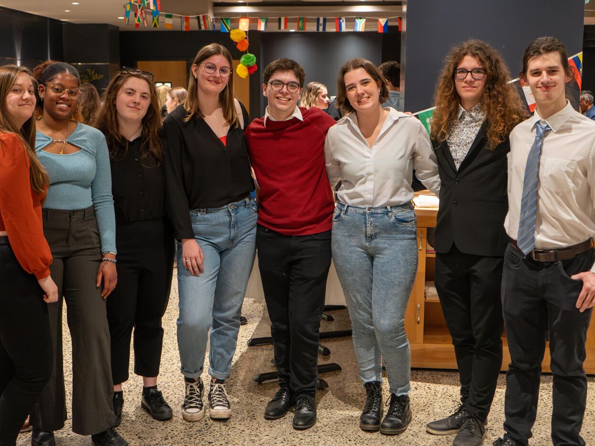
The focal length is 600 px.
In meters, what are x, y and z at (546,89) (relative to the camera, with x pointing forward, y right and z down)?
(2.28, 0.94, -0.50)

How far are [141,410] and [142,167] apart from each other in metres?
1.26

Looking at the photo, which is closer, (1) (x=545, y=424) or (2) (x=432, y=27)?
(1) (x=545, y=424)

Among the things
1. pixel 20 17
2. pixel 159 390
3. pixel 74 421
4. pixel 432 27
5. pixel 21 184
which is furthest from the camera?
pixel 20 17

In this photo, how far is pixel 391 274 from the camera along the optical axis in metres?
2.67

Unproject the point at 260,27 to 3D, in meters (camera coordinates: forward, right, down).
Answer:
(8.16, -0.50, -2.68)

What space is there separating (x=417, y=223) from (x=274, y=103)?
3.87 ft

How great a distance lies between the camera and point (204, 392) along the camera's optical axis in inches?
129

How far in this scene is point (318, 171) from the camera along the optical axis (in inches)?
109

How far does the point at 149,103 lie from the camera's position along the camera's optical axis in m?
2.70

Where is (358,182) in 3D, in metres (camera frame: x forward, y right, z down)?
(2.69, 0.27, -0.18)

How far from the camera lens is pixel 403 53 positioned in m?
3.85

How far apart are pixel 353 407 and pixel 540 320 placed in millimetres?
1130

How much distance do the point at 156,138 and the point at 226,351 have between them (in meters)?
1.08

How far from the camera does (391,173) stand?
263cm

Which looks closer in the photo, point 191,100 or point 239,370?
point 191,100

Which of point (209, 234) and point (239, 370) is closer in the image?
point (209, 234)

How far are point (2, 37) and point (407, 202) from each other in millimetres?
11123

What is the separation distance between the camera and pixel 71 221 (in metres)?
2.35

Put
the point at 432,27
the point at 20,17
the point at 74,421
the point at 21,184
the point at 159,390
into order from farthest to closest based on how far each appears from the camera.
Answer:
the point at 20,17, the point at 432,27, the point at 159,390, the point at 74,421, the point at 21,184

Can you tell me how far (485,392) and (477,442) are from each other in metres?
0.23

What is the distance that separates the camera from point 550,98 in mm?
2275

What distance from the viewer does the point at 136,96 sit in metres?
2.63
